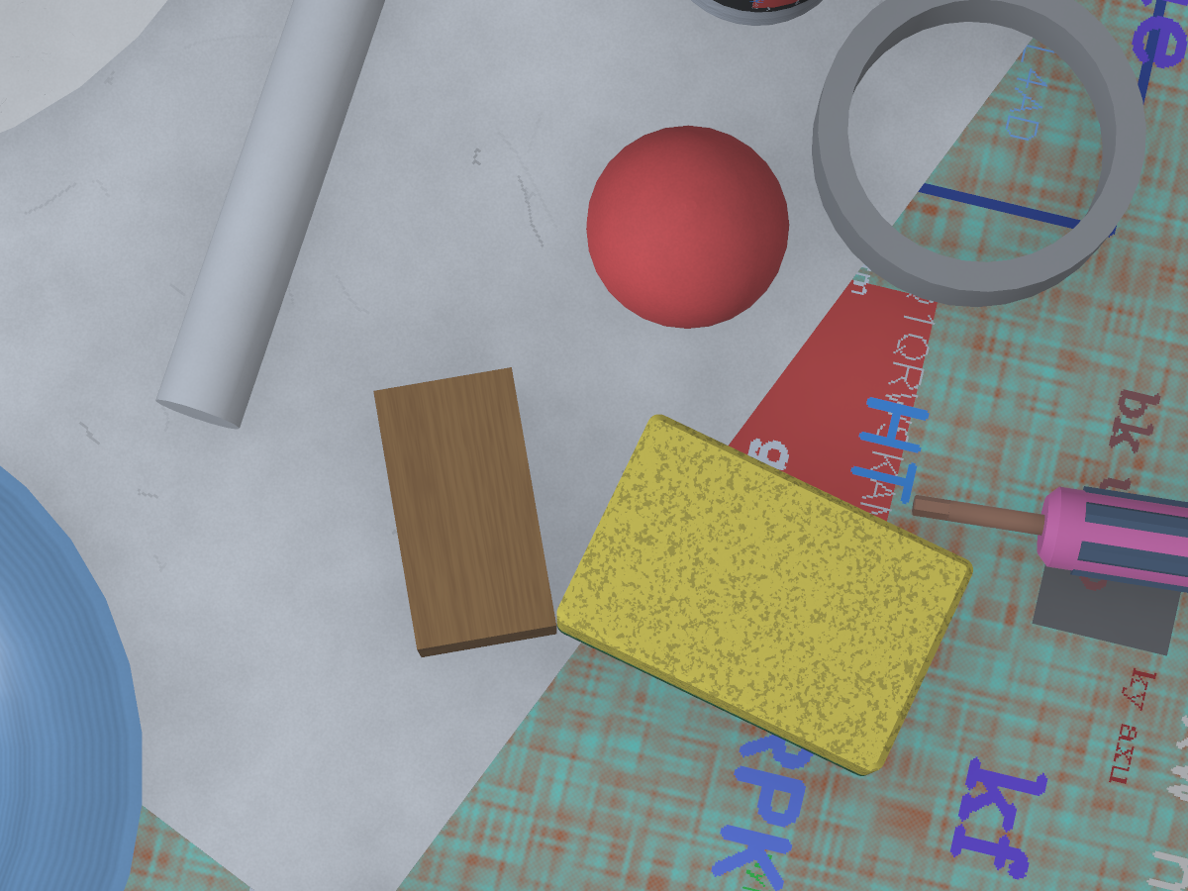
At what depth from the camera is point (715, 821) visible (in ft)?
3.08

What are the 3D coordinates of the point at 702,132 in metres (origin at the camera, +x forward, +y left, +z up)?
(0.921, -0.030, 0.087)

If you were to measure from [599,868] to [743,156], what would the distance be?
0.20 m

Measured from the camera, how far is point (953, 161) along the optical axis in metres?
0.97

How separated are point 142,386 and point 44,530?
0.171 ft

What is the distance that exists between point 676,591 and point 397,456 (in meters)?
0.09

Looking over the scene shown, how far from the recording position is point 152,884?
0.94 metres

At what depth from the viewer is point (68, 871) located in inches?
36.30

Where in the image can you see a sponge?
(763, 596)

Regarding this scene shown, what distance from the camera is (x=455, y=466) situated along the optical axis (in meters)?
0.92

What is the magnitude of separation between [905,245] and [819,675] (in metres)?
0.12

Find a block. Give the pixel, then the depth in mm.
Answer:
(465, 512), 921 mm

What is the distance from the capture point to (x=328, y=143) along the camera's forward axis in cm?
94.5

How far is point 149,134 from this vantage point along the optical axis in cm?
96.4

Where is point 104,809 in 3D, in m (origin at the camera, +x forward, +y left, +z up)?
(0.923, 0.136, -0.101)

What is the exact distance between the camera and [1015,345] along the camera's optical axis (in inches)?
37.75

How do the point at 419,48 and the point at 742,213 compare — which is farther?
the point at 419,48

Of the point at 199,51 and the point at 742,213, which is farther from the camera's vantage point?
the point at 199,51
